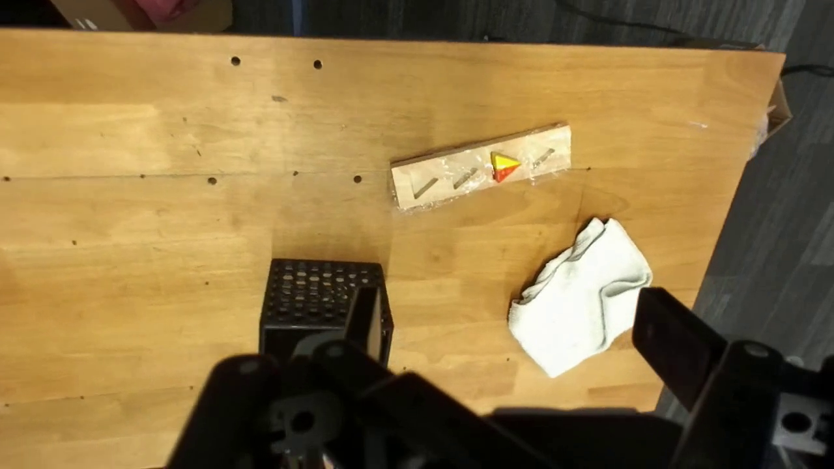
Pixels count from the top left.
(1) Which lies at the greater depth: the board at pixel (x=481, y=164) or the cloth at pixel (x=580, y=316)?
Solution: The cloth.
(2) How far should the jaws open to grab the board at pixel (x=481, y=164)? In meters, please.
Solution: 0.05 meters.
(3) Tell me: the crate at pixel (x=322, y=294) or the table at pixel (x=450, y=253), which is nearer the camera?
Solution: The crate.
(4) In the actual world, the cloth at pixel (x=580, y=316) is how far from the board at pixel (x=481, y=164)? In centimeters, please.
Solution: 29 centimeters.
